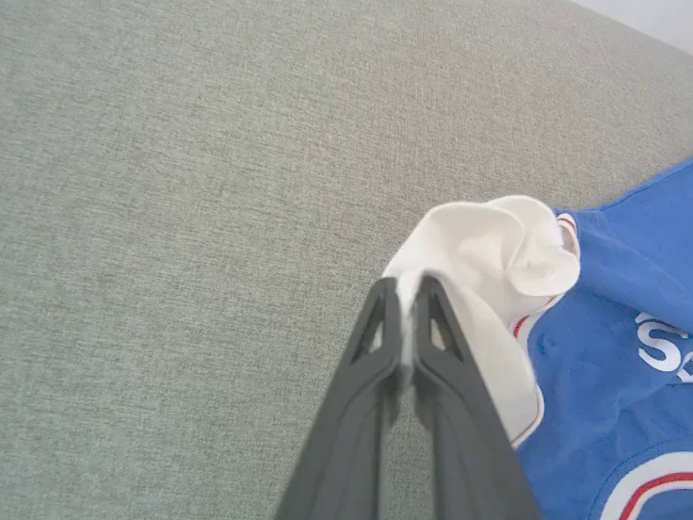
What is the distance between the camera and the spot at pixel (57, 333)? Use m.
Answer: 0.187 m
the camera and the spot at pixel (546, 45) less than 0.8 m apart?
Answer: yes
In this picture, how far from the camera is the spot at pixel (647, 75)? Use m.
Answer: 0.344 m
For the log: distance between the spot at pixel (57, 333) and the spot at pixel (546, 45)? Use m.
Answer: 0.353 m
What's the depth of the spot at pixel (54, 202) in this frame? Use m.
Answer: 0.200 m
